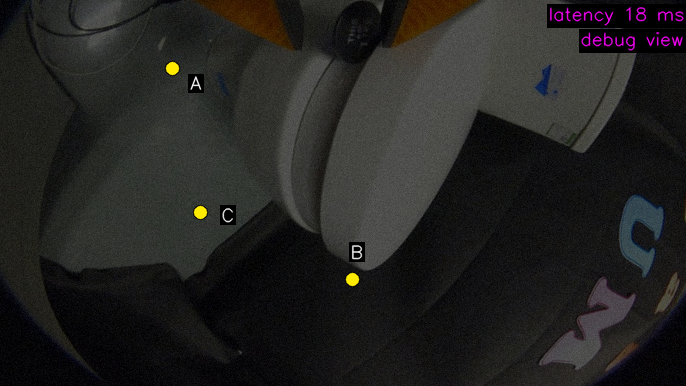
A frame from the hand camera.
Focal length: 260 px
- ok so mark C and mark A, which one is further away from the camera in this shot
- Mark C.
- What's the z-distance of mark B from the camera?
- Around 80 cm.
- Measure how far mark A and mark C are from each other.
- Around 53 cm.
